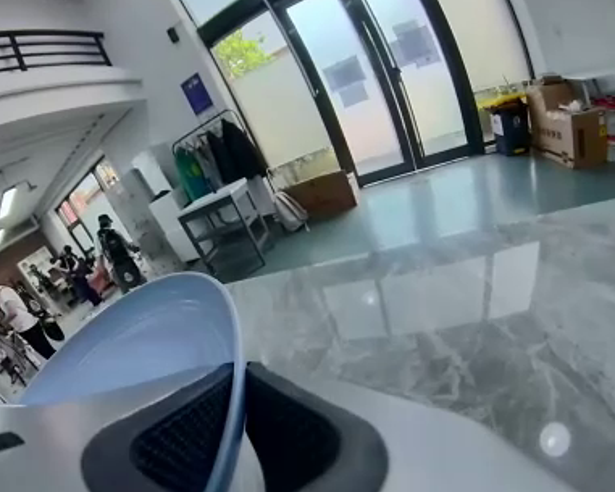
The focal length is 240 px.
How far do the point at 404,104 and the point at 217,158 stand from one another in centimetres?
211.8

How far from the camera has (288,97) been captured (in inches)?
99.91

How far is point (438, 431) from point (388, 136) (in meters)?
2.898

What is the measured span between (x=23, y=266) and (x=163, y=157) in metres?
4.818

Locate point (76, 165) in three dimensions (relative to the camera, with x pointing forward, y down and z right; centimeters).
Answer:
(280.7, -141.6, -379.2)

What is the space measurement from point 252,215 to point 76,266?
3.860 metres

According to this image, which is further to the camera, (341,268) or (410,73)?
(410,73)

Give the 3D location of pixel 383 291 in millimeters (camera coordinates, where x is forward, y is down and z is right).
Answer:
(425, 77, 132)

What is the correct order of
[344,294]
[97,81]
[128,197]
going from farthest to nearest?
[128,197] > [97,81] > [344,294]

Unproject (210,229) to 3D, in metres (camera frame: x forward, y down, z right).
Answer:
(2.408, -0.172, -1.008)

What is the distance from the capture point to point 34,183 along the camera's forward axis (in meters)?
2.430

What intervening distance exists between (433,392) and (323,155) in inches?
112.01

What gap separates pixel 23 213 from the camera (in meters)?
2.996

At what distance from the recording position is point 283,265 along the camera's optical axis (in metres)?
2.031

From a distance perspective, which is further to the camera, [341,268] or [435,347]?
[341,268]

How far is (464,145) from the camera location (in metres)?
2.504

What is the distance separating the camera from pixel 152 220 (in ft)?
9.241

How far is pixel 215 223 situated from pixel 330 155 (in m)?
1.540

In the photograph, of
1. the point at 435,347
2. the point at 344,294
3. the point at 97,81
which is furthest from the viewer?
the point at 97,81

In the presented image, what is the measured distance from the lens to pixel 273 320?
448 mm

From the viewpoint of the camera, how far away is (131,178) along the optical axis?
8.396 feet

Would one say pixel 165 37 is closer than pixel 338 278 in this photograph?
No

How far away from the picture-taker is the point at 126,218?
112.96 inches
